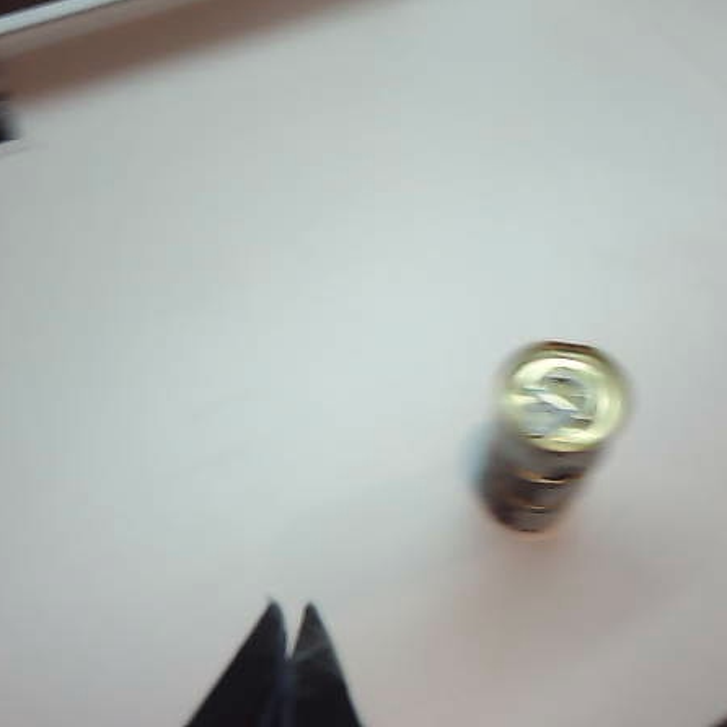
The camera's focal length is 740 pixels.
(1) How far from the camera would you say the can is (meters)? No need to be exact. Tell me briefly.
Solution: 0.32 metres.
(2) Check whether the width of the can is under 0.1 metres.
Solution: Yes.
